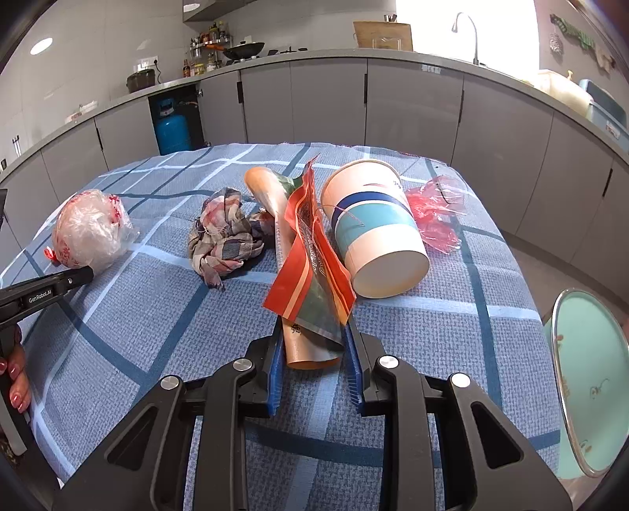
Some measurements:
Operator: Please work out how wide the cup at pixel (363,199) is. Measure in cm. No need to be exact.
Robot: 5 centimetres
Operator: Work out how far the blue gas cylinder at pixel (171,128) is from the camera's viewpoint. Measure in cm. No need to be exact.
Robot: 141 centimetres
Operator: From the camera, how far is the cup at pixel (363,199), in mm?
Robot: 154 millimetres
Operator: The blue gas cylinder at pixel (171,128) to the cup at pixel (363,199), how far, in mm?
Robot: 1902 millimetres
